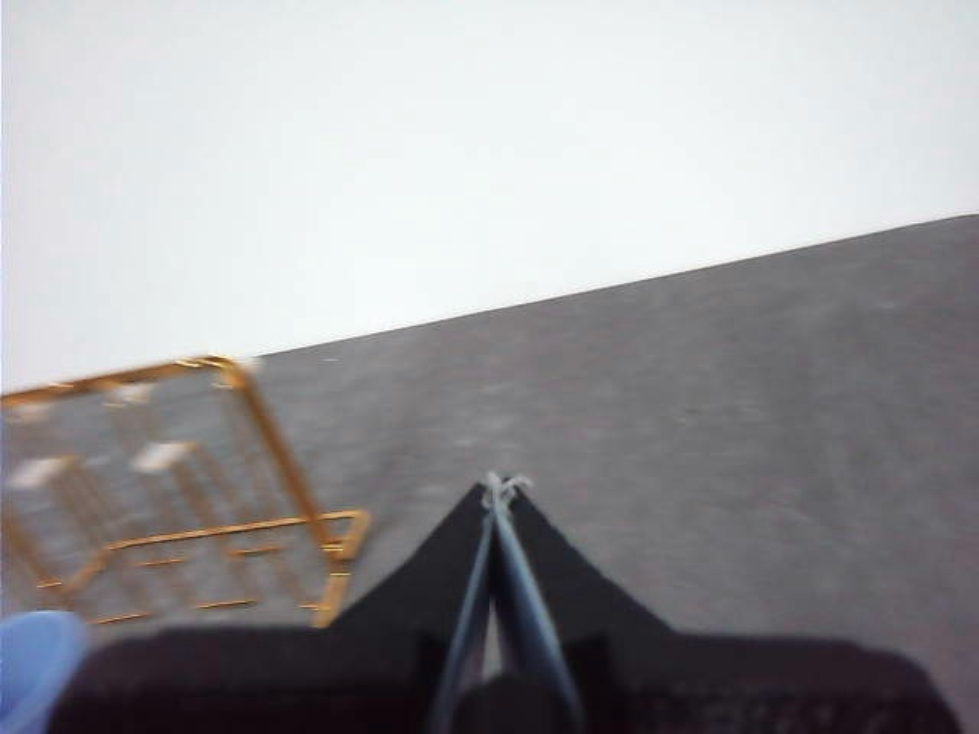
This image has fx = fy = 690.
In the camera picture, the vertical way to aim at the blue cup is down.
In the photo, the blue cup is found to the left of the gripper.
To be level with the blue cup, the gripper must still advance 0.150 metres.
